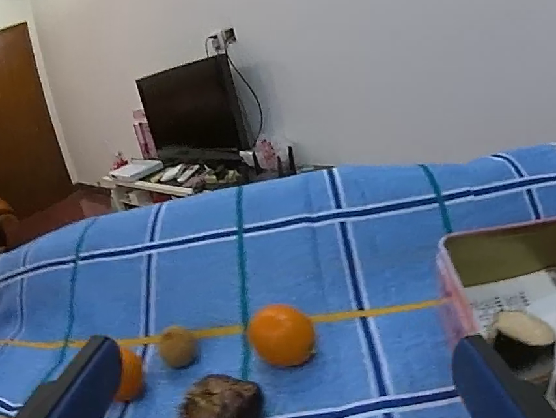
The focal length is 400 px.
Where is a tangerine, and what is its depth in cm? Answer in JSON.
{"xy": [281, 336], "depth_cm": 22.5}
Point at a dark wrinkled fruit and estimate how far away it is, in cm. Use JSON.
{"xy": [222, 409], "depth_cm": 18.0}
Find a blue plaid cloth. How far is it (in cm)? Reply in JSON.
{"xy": [336, 250], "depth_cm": 29.1}
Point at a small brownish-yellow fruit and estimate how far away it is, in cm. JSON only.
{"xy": [177, 345], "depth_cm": 24.6}
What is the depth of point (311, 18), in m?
1.37
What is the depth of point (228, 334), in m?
0.27
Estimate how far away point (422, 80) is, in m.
1.21
